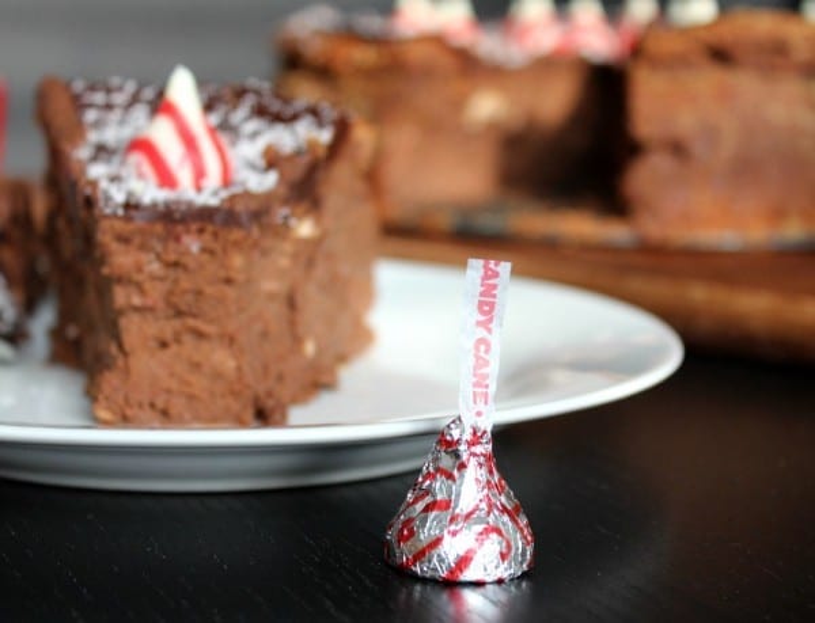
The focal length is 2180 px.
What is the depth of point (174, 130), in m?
0.390
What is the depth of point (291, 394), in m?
0.405
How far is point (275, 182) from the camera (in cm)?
39.8
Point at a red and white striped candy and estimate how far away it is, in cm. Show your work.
Position in the image: (466, 468)
Opposite edges: (453, 580), (488, 259)
Apparent size = sqrt((488 - 453)^2 + (580 - 259)^2) = 323 px
Real size ≈ 4.8 cm
Depth = focal length * real size / apparent size = 2180 * 4.8 / 323 = 32.4 cm
